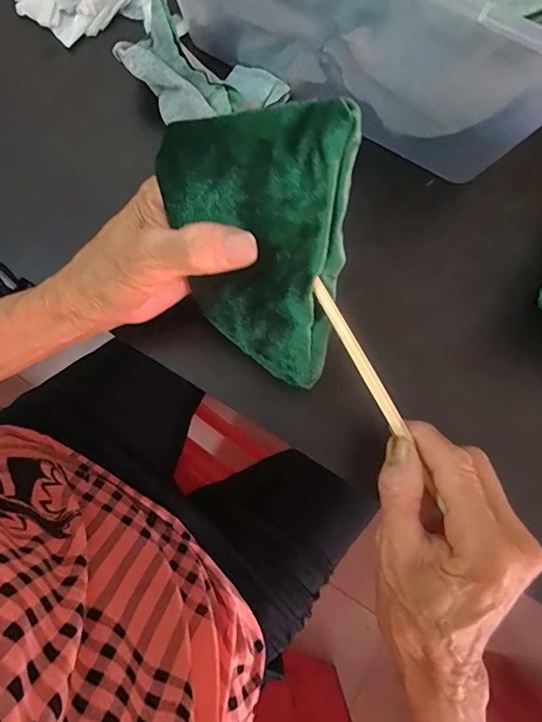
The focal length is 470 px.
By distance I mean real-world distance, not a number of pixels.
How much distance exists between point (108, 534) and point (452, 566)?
26.1 cm

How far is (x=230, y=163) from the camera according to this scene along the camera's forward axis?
197 millimetres

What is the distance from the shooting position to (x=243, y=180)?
200 mm

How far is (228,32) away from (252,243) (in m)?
0.217

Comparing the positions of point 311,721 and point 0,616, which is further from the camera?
point 311,721

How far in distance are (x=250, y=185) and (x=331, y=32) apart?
14.4cm

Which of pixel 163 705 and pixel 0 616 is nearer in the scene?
pixel 0 616

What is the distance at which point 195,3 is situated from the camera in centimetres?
30.7

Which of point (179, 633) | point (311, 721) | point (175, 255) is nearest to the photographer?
point (175, 255)

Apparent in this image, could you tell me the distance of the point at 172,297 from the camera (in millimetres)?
269

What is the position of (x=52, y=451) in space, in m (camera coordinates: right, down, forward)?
(-0.203, 0.082, 0.433)

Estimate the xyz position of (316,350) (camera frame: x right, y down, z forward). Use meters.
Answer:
(0.024, -0.007, 0.254)

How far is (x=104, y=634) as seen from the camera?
0.968 feet

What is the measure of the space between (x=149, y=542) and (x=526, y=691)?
35.30 inches

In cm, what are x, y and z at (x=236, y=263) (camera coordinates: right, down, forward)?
(-1.6, -4.5, 20.7)

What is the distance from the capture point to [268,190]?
0.650 feet

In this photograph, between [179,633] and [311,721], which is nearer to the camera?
[179,633]

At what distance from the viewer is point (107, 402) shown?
1.722ft

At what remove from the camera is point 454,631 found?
23.1 centimetres

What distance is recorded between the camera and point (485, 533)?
8.91 inches

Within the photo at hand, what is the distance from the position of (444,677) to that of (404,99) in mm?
314

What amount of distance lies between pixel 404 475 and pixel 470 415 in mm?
123

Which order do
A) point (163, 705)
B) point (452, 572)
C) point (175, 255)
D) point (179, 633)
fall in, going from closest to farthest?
point (175, 255), point (452, 572), point (163, 705), point (179, 633)
